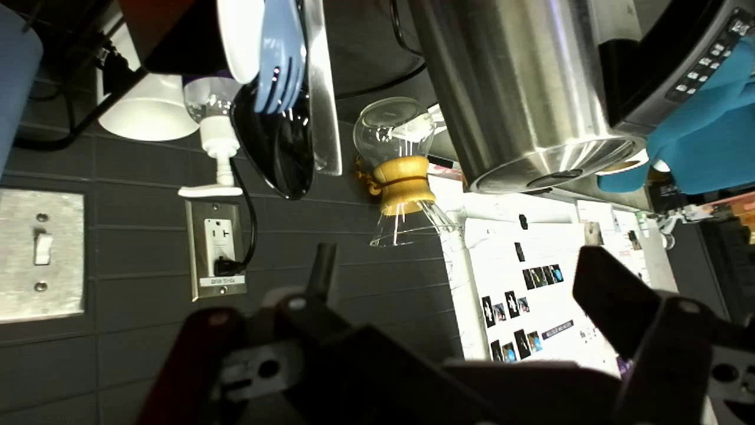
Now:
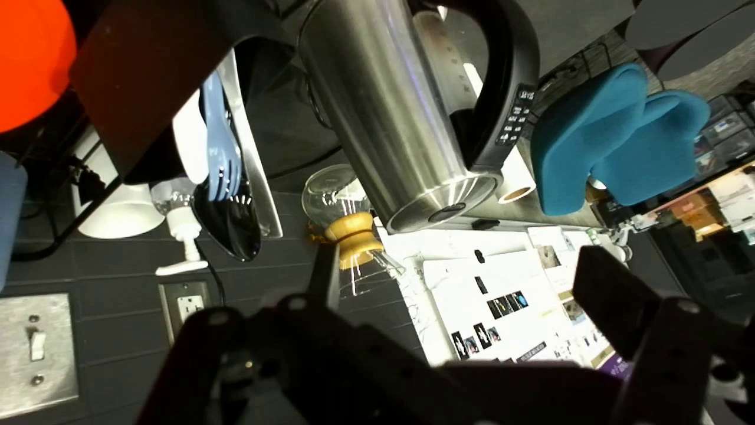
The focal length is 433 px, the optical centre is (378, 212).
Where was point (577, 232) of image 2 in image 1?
[626, 213]
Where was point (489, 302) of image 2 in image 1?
[525, 271]
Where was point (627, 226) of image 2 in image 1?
[677, 214]
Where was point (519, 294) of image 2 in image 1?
[556, 267]
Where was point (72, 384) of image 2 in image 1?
[78, 297]
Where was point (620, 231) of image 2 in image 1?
[667, 218]
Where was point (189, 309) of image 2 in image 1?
[215, 233]
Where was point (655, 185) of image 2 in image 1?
[726, 177]
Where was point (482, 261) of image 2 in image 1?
[525, 227]
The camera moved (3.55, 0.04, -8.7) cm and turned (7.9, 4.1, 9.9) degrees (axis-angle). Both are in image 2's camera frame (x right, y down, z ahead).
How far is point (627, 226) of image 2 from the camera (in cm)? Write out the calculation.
Match in image 1: (677, 214)
Lens distortion: small
Without the rotation = (677, 214) rotated by (-7.9, -4.1, -9.9) degrees = (635, 225)
Shift in x = 635 - 627 = 8 px, too small to triangulate
Depth ≈ 495.5 cm
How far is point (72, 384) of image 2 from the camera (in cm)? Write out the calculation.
Match in image 1: (78, 297)
Lens distortion: small
Without the rotation = (78, 297) rotated by (-7.9, -4.1, -9.9) degrees = (41, 427)
Shift in y = 427 - 384 = 43 px
Pixels from centre = 427 - 212 = 215 px
Depth = (focal length × move down - pixels from centre × move ahead) / shift = (433 × 0.04 - 215 × (-8.7)) / 43 = (17.32 - (-1870.5)) / 43 = 1887.82 / 43 = 43.9 cm
